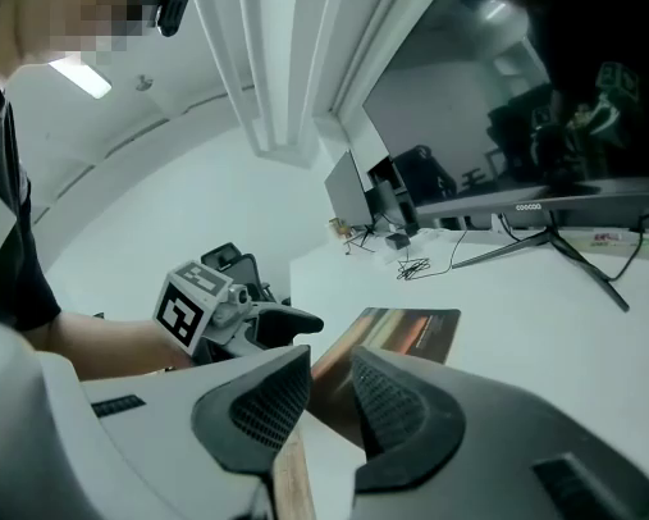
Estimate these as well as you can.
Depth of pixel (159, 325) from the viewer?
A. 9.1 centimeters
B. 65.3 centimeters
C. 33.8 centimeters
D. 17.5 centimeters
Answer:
D
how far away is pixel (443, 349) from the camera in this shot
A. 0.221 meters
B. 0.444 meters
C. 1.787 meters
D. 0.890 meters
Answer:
A
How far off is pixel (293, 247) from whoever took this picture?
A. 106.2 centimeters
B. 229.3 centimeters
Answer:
B
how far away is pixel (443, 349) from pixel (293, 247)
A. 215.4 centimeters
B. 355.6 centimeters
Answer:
A
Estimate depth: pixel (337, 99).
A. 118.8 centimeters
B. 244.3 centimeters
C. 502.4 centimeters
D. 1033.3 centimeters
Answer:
A
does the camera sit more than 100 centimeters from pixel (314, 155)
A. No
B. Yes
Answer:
B
